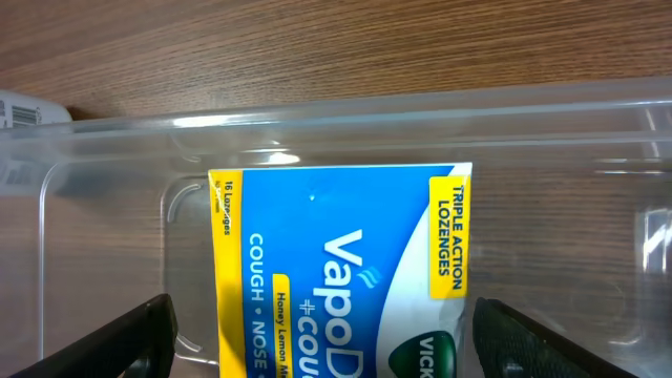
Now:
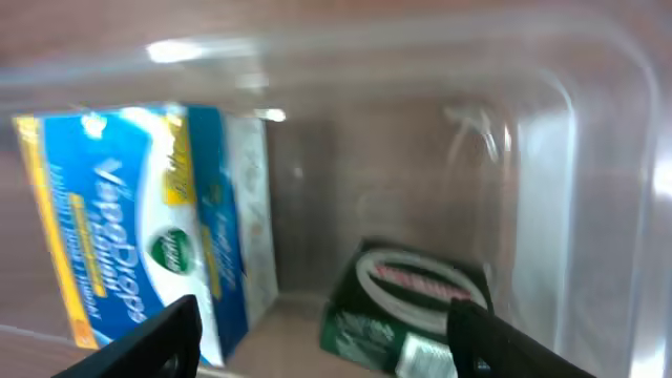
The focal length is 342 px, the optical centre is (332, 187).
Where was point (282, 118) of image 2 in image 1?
hidden
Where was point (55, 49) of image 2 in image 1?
[172, 92]
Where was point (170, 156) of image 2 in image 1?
[446, 230]
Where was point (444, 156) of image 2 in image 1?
out of view
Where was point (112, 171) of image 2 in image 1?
[344, 245]
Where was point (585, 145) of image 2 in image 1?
out of view
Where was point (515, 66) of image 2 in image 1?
out of view
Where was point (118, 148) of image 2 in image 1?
[364, 214]
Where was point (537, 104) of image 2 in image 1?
out of view
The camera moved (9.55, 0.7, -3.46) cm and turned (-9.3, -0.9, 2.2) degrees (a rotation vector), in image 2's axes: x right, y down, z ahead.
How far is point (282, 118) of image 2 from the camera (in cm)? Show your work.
Same point in image 1: hidden, so can't triangulate
Depth by eye: about 19.4 cm
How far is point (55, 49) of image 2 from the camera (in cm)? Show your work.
Same point in image 1: (172, 92)
Lens distortion: small
Corrected for the turn = (172, 92) rotated by (9.3, 0.9, -2.2) degrees = (164, 36)
Parallax in x = 164 - 55 = 109 px
Pixels from centre = 164 - 332 = -168 px
Depth = (focal length * move right - pixels from centre * move ahead) / parallax = (342 * 9.55 - (-168) * (-3.46)) / 109 = (3266.1 - 581.28) / 109 = 2684.82 / 109 = 24.6 cm
